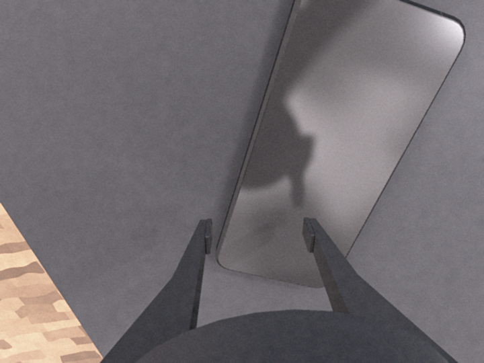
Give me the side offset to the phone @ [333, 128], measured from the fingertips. 3.4 cm to the right
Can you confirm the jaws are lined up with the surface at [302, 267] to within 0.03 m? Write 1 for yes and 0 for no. 0
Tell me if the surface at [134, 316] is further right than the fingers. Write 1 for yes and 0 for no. 0
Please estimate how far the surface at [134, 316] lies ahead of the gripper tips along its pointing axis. ~2.2 cm
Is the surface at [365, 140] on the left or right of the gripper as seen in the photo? right
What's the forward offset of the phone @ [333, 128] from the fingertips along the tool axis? ~1.1 cm
